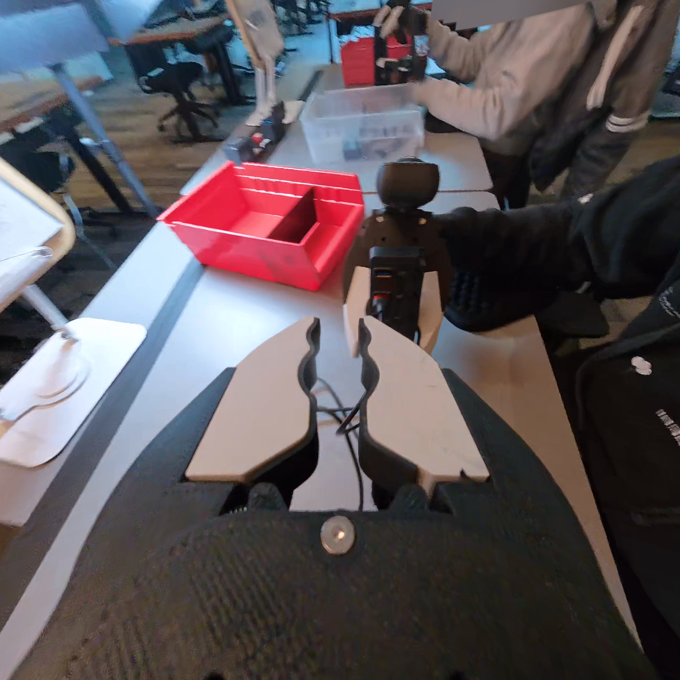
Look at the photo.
(1) Quick check: how far is the spot at pixel (x=659, y=410) from the spot at pixel (x=522, y=282) (millimeters)? Format: JSON
Solution: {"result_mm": 217}
(2) What's the depth of the spot at pixel (x=92, y=487) in this frame (millimeters)? Format: JSON
Solution: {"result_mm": 338}
(3) 91 mm — is the spot at pixel (x=236, y=445) closer than that to the camera? Format: JSON
Solution: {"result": true}
(4) Measure the straight-line distance from the spot at pixel (x=236, y=445) to the spot at pixel (x=92, y=487). Answer in millimeters. Format: JSON
Solution: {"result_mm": 407}
(5) What's the z-distance of the spot at pixel (x=250, y=108) from the camera (millimeters)? Format: JSON
Solution: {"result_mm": 3313}
